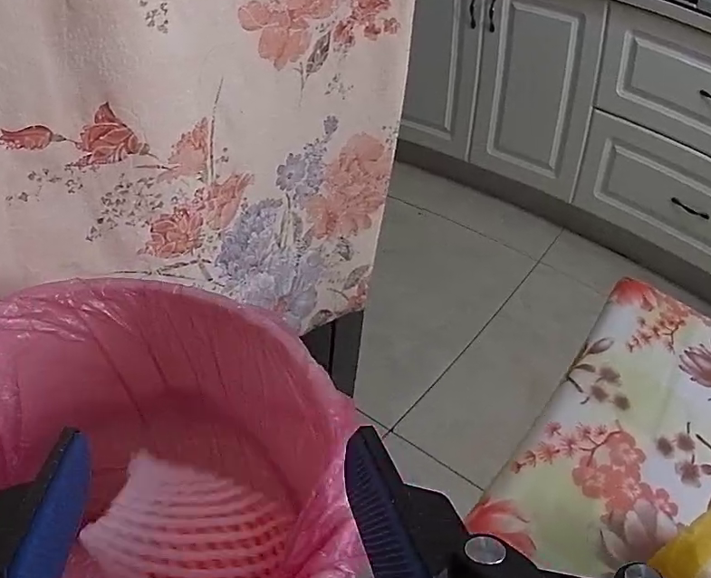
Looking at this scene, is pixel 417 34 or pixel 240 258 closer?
pixel 240 258

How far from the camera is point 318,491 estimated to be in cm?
18.8

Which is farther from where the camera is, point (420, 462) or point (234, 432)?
point (420, 462)

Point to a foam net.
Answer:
[204, 540]

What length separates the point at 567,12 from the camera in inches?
54.15

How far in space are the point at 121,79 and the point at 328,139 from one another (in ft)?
0.809

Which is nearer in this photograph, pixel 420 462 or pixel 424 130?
pixel 420 462

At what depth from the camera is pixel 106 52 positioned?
0.962 ft

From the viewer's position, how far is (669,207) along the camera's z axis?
1.449 m

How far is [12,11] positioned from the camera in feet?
0.796

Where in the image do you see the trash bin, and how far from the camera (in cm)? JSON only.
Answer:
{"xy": [152, 393], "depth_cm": 31.8}

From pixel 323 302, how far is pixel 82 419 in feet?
1.158

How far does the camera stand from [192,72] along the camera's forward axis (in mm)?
355

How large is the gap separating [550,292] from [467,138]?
1.998ft

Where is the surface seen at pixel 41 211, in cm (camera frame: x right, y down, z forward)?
(-20.0, -5.2, 31.7)

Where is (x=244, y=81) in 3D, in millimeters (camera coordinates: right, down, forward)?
(-81, -162, 408)

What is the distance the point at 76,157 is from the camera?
0.319m

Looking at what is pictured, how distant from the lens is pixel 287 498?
295 millimetres

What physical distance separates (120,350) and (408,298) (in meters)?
1.137
